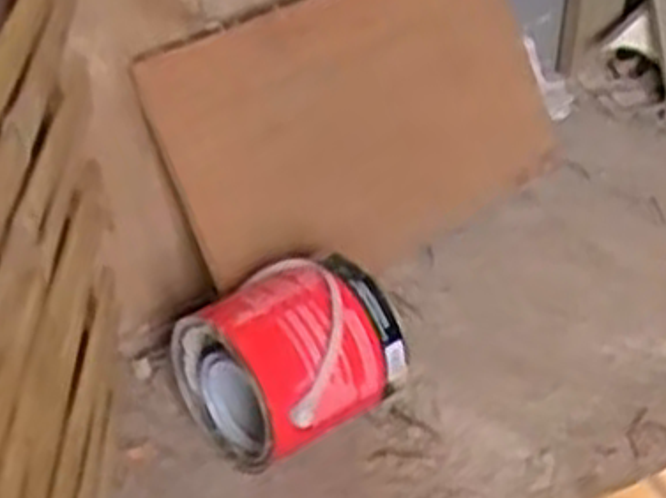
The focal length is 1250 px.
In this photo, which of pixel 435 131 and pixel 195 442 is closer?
pixel 195 442

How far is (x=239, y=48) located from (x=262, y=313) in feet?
0.997

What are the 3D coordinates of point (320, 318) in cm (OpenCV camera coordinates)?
(-1.1, 6.1, 110.2)

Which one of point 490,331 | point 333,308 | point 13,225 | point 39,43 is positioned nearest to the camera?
point 13,225

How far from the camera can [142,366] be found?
124.0 centimetres

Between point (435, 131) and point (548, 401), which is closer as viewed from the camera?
point (548, 401)

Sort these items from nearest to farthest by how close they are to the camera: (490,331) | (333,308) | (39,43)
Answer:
1. (39,43)
2. (333,308)
3. (490,331)

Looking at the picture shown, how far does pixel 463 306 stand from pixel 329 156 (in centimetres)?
21.5

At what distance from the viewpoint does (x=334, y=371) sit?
3.595 ft

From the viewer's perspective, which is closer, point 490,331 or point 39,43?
point 39,43

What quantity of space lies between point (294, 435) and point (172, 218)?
28.9 cm

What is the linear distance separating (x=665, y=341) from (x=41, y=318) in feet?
2.258

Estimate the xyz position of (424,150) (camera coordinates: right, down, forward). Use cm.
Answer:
(10.1, -10.7, 136.5)

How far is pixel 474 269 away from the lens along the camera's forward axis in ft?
4.328

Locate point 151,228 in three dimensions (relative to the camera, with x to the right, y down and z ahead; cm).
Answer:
(-18.1, -2.0, 126.6)

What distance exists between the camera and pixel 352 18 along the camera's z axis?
1313 millimetres

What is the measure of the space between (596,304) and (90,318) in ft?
1.832

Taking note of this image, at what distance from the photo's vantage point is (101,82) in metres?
1.164

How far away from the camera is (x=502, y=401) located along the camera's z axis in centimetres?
118.8

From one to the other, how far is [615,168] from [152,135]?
0.599 metres

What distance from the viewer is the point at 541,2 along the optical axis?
64.87 inches

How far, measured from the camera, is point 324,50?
1.304 meters

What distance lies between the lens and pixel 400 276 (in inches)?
51.53
